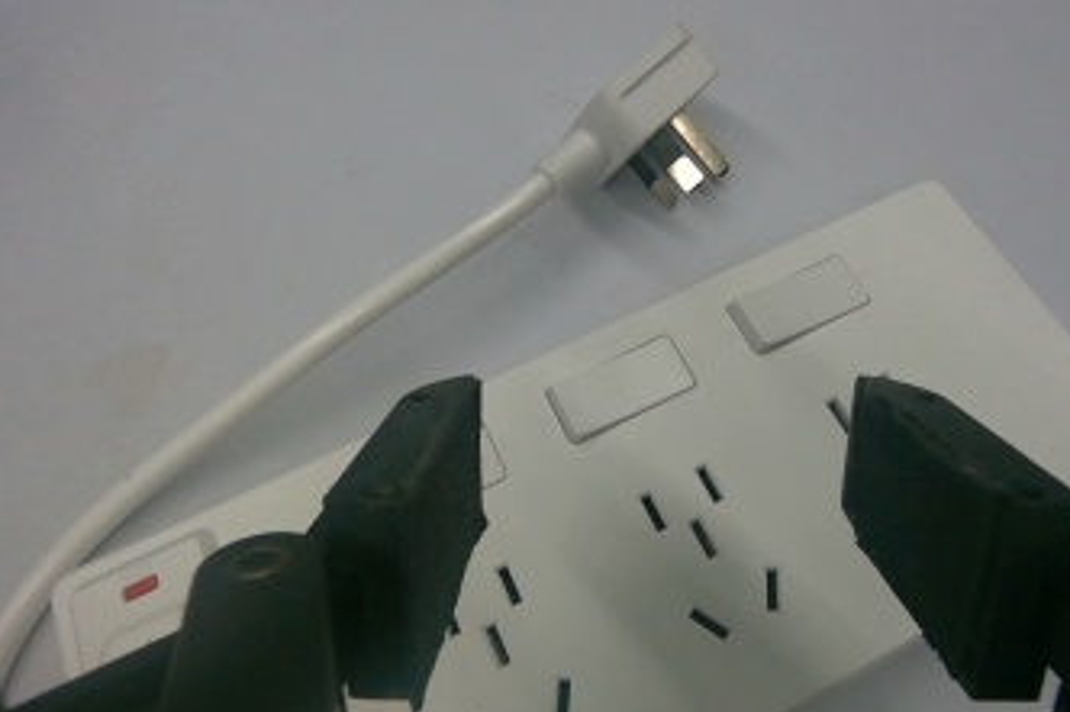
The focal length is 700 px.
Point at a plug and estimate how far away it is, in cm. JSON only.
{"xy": [633, 130], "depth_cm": 16.9}
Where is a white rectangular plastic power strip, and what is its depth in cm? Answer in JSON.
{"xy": [675, 600], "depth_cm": 13.2}
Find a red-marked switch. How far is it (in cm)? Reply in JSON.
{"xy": [149, 584], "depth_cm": 13.6}
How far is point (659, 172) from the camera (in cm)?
18.8
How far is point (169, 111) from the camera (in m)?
0.220
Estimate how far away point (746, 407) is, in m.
0.146
